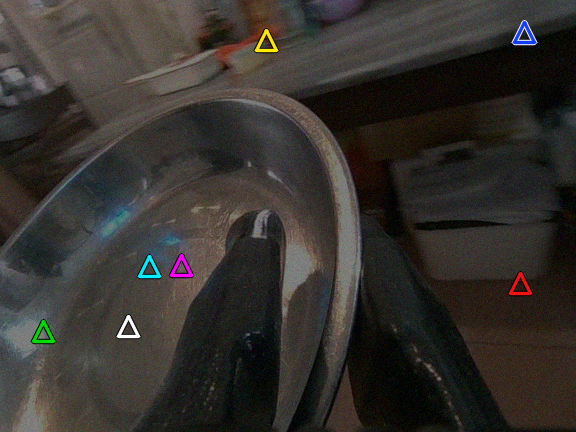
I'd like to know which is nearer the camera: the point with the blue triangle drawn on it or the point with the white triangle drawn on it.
The point with the white triangle drawn on it.
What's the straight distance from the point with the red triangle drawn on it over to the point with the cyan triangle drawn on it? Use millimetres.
1026 millimeters.
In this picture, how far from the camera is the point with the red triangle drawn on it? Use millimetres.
936 millimeters.
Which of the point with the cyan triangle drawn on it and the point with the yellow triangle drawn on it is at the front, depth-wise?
The point with the cyan triangle drawn on it.
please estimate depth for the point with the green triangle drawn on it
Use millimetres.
162 millimeters.
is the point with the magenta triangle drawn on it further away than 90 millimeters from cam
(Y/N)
Y.
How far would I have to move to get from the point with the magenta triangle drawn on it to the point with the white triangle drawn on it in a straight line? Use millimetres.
33 millimeters.
